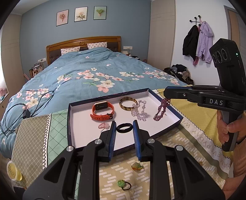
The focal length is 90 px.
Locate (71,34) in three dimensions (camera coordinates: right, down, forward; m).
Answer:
(-1.176, -1.465, 1.525)

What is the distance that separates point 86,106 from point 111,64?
0.94 meters

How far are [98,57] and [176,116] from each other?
1.56m

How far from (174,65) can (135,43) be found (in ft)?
4.11

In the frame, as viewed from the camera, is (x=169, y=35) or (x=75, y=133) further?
(x=169, y=35)

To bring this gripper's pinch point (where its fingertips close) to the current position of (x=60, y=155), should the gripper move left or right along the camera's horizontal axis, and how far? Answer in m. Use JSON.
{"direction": "left", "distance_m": 0.052}

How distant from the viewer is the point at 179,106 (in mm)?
326

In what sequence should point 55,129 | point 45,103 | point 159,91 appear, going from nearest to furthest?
1. point 55,129
2. point 159,91
3. point 45,103

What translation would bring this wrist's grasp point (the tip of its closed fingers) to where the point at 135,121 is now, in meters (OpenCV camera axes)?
(0.014, -0.006, -0.013)

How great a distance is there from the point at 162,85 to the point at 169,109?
0.43m

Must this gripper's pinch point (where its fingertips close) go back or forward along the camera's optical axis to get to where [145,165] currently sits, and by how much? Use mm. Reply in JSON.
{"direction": "forward", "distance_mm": 26}

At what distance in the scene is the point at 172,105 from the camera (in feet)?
1.09

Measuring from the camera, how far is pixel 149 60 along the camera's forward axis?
253.0 cm

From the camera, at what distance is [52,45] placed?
4.613ft

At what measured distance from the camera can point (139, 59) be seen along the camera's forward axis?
2.24 m

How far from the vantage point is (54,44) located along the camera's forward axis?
4.679 feet

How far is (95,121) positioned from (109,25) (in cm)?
235.0

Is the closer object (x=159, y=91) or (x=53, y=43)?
(x=159, y=91)

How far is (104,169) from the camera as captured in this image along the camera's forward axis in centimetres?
14.7

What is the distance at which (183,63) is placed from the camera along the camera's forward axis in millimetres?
1535

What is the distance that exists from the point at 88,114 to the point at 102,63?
40.17 inches

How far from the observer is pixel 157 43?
2.02m

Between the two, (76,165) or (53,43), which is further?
(53,43)

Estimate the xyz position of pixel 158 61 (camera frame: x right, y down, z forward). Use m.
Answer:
(0.885, -0.977, 2.198)

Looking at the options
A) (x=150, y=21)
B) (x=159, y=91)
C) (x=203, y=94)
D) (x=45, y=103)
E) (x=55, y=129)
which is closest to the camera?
(x=203, y=94)

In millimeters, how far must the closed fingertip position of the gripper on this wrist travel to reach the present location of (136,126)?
29

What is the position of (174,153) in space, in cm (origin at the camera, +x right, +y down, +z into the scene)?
(4.2, 4.5, 6.1)
